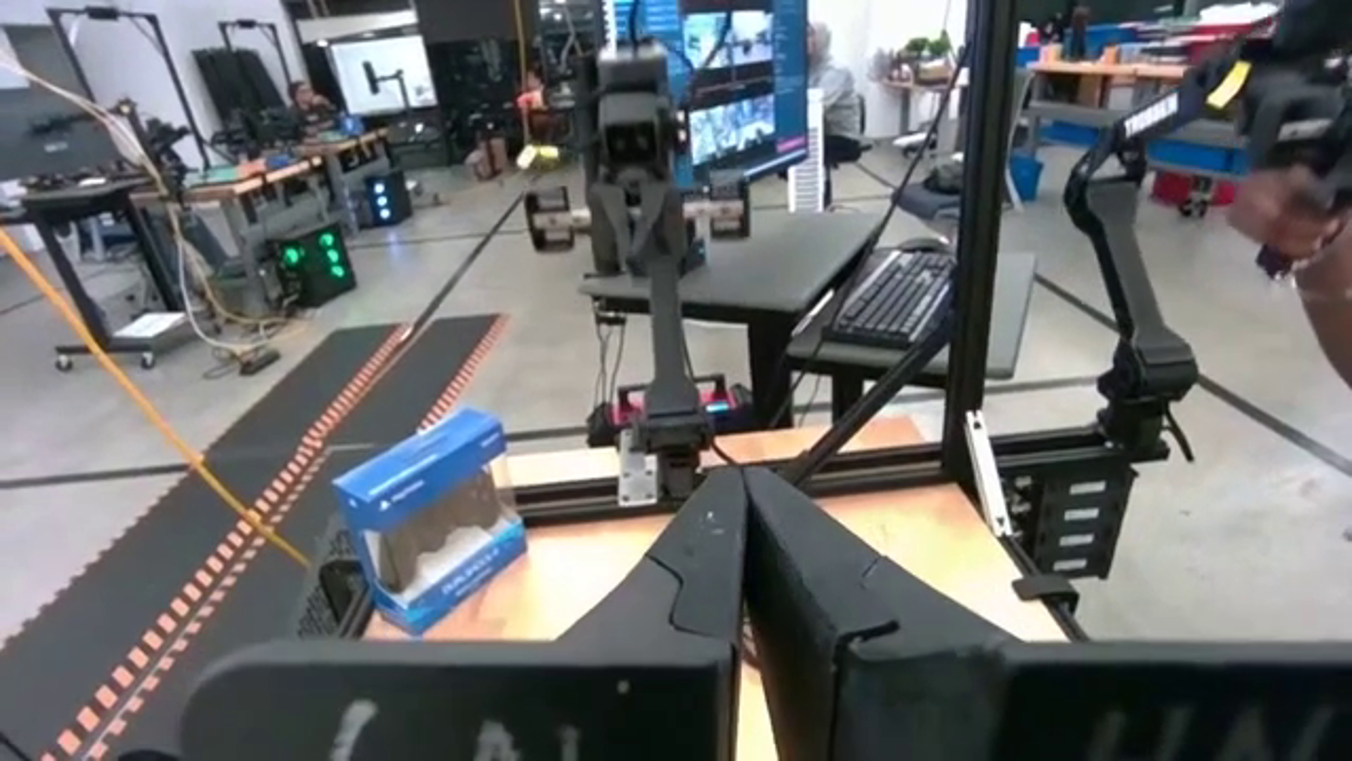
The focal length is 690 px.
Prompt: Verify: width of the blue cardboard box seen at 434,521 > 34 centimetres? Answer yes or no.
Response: no

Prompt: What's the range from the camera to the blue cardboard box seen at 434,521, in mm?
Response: Roughly 739 millimetres from the viewpoint.

